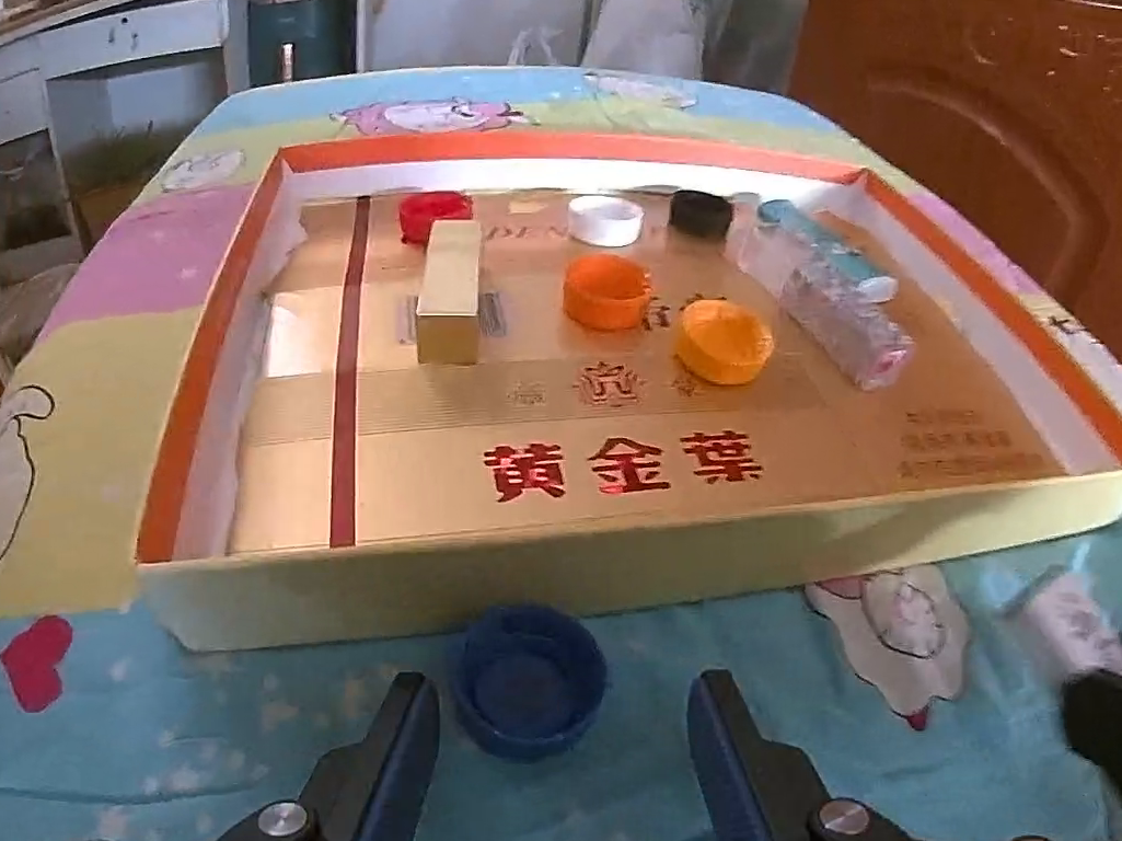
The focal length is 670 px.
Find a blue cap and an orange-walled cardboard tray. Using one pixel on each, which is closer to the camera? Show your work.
Blue cap: pixel (529, 670), depth ≈ 13.3 cm
Orange-walled cardboard tray: pixel (334, 487), depth ≈ 16.4 cm
Comparison: 13.3 < 16.4
Answer: blue cap
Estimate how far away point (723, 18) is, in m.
1.247
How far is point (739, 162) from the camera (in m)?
0.295
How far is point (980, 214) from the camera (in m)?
0.616
